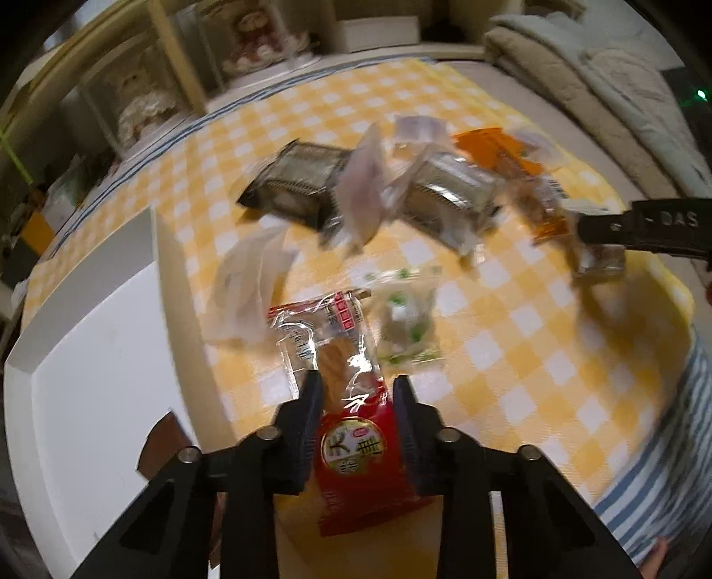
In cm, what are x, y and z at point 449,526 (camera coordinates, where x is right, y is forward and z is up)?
(2.1, 4.5, -4.8)

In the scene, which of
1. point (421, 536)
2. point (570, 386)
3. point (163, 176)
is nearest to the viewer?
point (421, 536)

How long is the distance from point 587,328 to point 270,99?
496 mm

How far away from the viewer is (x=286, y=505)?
0.148 metres

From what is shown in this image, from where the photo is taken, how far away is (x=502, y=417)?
0.157 metres

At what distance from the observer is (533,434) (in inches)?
5.80

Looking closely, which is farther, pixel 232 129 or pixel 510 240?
pixel 232 129

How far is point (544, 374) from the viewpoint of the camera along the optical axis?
163 millimetres

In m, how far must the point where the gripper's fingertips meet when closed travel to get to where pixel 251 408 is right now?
0.095

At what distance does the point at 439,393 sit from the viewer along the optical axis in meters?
0.171

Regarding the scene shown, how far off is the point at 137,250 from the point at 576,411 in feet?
1.328

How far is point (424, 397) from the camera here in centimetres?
17.1

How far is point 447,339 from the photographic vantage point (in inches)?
7.27

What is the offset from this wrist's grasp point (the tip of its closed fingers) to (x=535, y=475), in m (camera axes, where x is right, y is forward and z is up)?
(0.049, -0.077, -0.011)

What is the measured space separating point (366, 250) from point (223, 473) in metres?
0.188

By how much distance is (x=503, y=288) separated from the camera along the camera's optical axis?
194 mm

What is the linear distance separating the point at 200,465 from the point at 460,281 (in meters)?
0.199

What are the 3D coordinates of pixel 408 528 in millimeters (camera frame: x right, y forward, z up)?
(34, 135, -141)

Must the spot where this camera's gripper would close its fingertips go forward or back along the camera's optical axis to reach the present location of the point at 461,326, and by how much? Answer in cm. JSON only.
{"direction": "forward", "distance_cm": 5.6}

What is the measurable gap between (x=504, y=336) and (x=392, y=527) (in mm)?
154

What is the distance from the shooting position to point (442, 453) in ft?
0.232

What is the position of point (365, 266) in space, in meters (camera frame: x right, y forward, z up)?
(0.007, 0.214, 0.034)

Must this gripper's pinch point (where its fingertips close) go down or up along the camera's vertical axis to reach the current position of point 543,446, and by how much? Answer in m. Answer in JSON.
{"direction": "down", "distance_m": 0.060}

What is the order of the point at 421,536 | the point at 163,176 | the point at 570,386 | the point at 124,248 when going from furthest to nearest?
the point at 163,176
the point at 124,248
the point at 570,386
the point at 421,536

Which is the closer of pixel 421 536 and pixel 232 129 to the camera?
pixel 421 536

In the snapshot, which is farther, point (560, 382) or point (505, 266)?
point (505, 266)

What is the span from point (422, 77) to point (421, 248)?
33.7 centimetres
